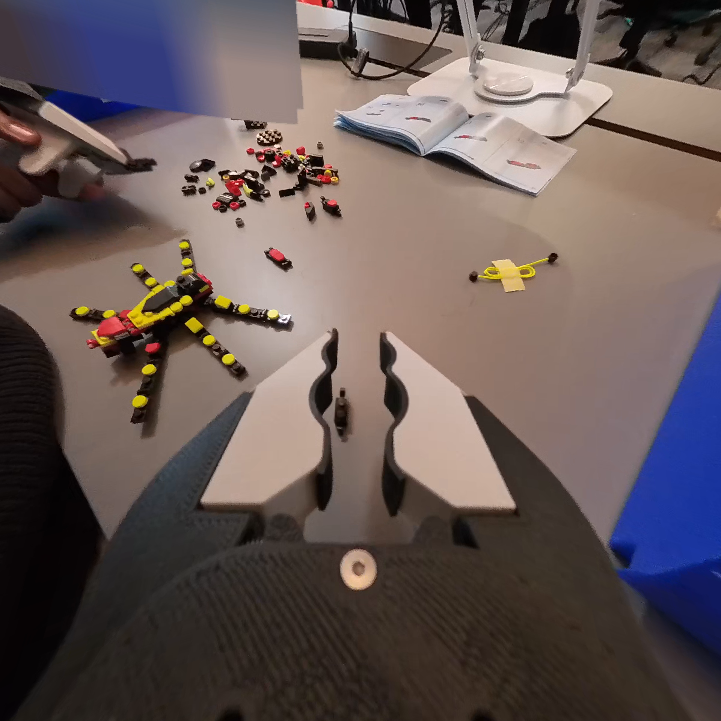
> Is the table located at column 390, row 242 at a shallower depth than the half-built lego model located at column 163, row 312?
Nope.
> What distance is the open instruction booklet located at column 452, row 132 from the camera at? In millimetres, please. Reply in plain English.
The estimated depth of the open instruction booklet located at column 452, row 132 from the camera is 354 millimetres.
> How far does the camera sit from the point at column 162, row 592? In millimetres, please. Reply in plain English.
The point at column 162, row 592 appears at a camera distance of 49 millimetres.
